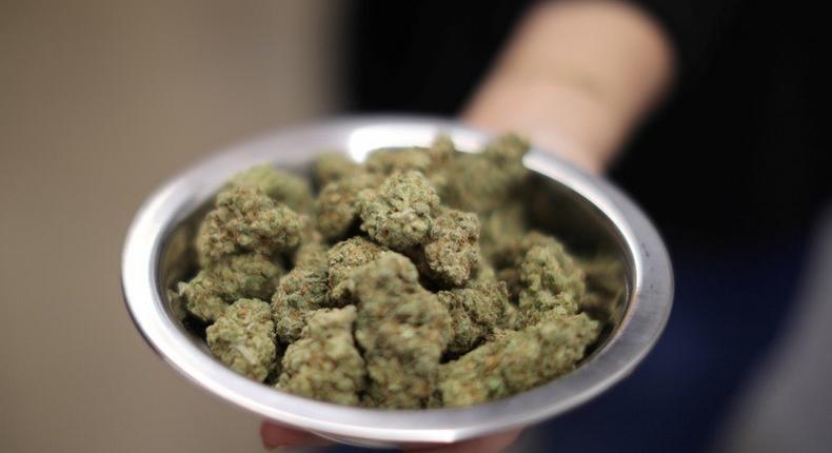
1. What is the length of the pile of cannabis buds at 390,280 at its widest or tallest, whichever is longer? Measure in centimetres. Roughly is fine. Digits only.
12
